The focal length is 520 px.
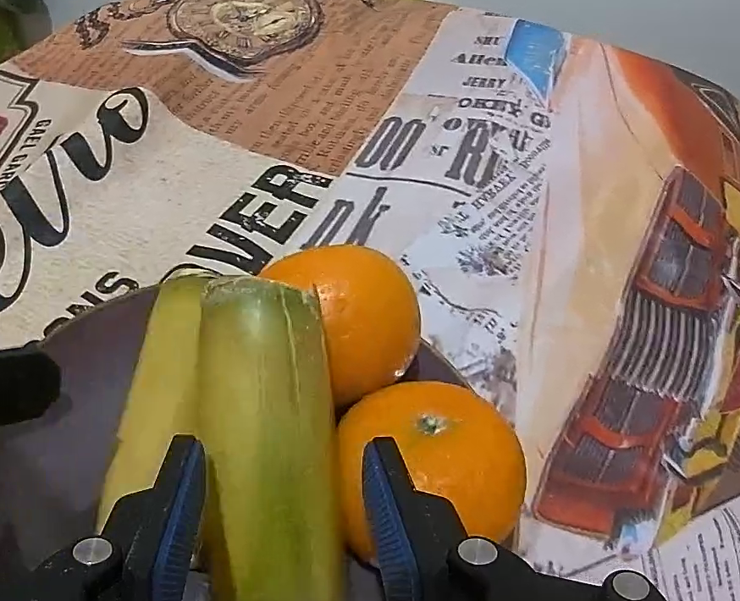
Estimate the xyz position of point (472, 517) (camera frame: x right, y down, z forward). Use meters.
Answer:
(0.030, 0.059, 0.134)

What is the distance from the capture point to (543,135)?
0.312m

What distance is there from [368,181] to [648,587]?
0.857 feet

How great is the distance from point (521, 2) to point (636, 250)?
0.974m

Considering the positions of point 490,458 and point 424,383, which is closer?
point 490,458

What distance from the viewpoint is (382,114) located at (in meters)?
0.342

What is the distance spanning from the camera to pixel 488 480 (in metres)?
0.138

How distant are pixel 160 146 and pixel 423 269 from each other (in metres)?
0.184

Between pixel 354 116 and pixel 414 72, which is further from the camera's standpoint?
pixel 414 72

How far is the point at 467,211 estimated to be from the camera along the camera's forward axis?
0.277 m

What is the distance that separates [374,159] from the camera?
0.311 metres

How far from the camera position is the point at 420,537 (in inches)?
3.32

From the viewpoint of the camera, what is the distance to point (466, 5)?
3.321 feet

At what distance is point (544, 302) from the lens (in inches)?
9.31

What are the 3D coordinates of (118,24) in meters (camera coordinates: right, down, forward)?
(-0.203, -0.242, 0.365)

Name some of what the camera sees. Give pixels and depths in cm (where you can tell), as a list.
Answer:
- dark plate [24,468]: 14.8 cm
- table [716,526]
